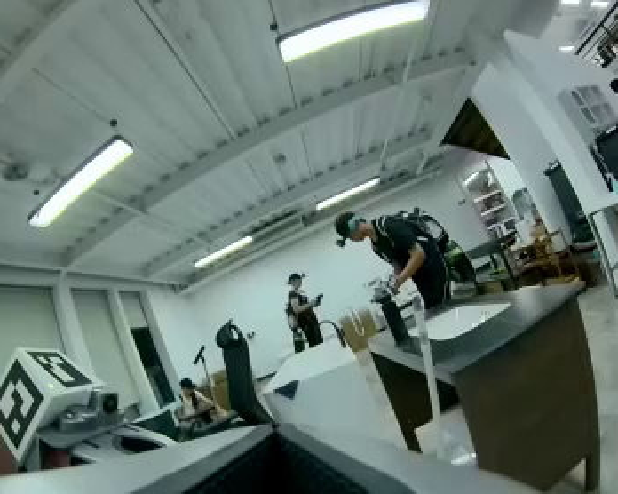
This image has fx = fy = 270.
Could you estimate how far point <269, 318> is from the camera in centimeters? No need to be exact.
Somewhere near 438 cm.
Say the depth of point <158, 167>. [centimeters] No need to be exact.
About 246 cm from the camera.
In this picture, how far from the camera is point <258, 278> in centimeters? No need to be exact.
456 cm, roughly.
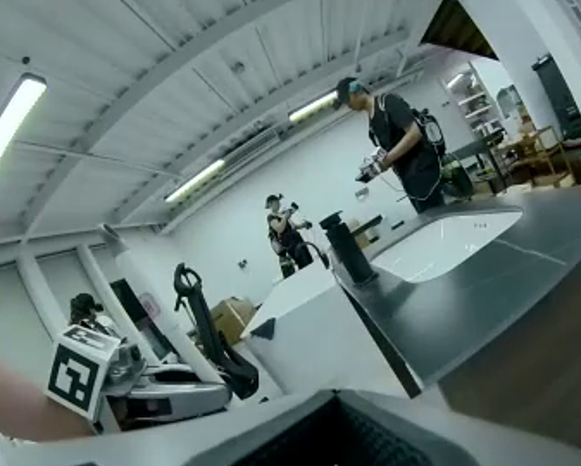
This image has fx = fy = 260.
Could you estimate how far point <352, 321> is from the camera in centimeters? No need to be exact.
Somewhere near 152 cm.
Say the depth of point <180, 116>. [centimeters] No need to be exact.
About 297 cm from the camera.
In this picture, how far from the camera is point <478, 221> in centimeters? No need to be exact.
58 cm, roughly.
